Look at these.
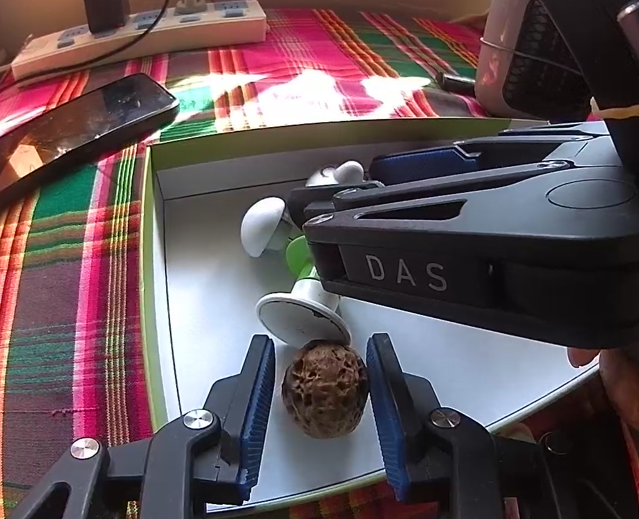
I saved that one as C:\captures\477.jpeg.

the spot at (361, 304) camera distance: 15 cm
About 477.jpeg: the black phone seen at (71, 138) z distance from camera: 19 cm
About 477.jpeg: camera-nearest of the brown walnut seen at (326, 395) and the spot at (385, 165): The brown walnut seen at (326, 395)
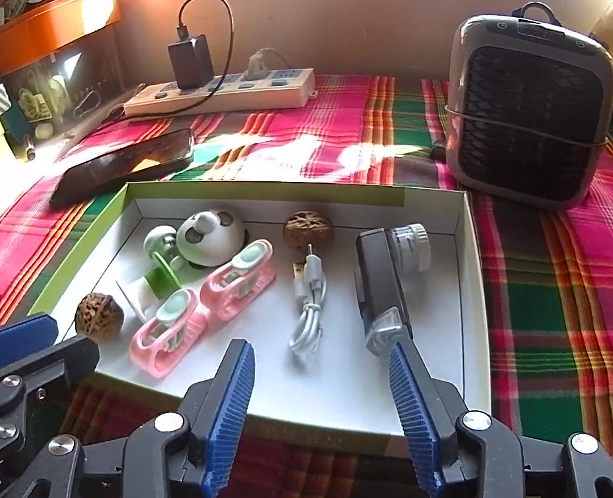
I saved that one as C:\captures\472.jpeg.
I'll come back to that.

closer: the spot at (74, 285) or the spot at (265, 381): The spot at (265, 381)
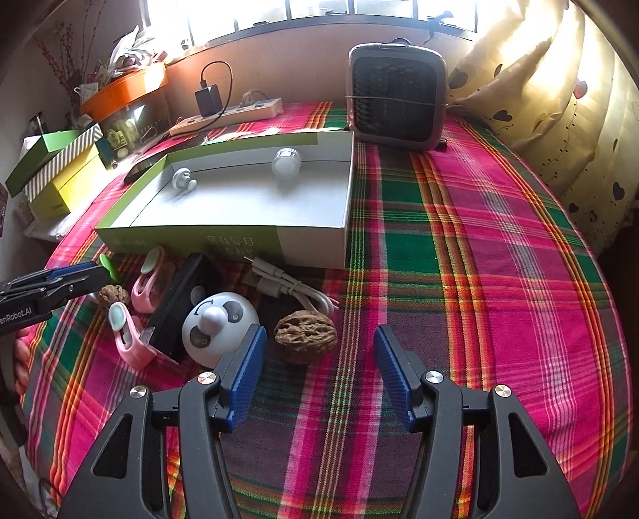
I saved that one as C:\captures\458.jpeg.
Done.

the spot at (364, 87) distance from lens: 22 cm
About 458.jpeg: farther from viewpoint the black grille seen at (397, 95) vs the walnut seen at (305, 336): The black grille
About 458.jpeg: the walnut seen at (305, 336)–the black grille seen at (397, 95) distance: 26 cm
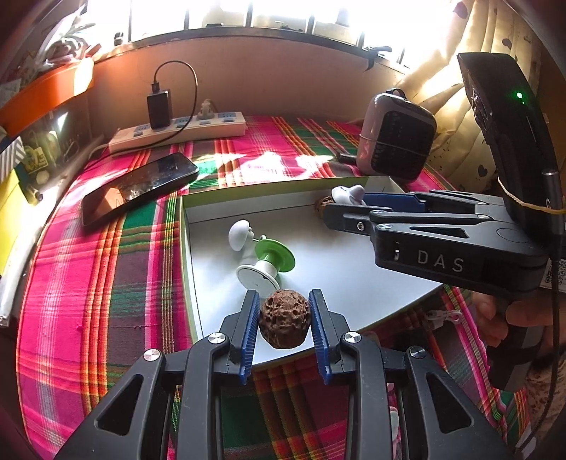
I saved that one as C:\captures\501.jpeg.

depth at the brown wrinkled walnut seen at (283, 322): 10 cm
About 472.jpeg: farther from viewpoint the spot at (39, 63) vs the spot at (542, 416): The spot at (39, 63)
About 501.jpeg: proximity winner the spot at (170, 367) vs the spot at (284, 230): The spot at (170, 367)
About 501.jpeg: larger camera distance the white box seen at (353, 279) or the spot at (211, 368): The white box seen at (353, 279)
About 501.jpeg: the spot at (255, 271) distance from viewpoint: 14 cm
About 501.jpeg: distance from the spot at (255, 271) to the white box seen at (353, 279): 9 cm
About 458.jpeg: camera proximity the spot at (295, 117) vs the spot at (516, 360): The spot at (516, 360)
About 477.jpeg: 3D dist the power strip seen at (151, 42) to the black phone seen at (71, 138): 15 cm
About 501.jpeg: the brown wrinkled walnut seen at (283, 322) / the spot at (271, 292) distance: 5 cm
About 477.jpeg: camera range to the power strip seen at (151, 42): 28 cm
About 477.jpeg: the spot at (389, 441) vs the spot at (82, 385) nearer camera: The spot at (389, 441)
